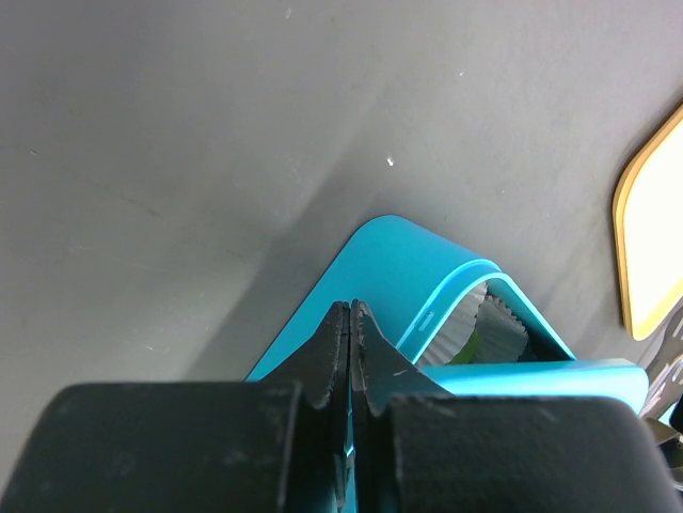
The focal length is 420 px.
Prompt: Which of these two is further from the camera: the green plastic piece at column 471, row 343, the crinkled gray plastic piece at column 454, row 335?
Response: the green plastic piece

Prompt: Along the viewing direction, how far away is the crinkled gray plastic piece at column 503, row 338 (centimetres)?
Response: 22.1 cm

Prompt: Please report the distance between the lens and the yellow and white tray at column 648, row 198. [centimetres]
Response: 29.8 cm

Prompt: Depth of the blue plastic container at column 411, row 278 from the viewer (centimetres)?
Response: 14.4 cm

